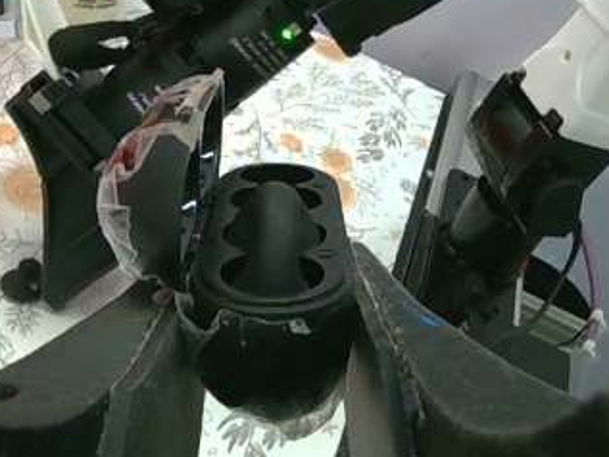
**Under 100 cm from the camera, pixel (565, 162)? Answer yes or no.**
yes

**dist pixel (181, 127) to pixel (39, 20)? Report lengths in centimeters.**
27.6 cm

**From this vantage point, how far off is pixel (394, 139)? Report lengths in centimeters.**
67.2 cm

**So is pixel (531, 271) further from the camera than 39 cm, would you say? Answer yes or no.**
yes

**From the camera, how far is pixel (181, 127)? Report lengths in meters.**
0.106 m

